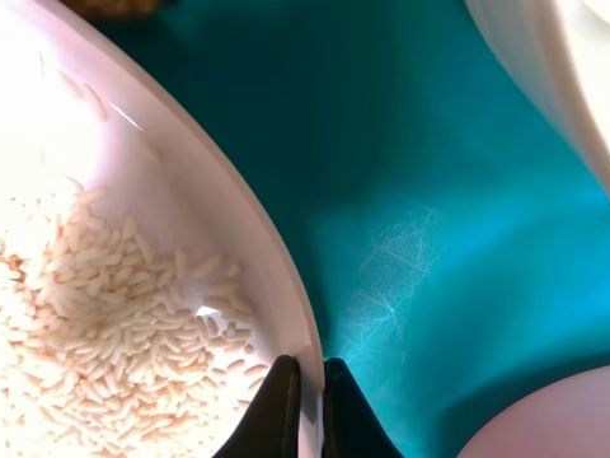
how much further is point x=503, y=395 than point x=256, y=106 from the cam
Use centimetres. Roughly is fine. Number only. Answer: 3
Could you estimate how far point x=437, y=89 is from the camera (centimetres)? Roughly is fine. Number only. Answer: 7
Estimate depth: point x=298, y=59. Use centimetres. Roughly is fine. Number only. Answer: 7
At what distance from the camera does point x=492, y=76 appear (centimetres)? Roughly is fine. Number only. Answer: 7
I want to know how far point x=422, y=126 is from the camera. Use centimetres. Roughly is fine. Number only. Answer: 8
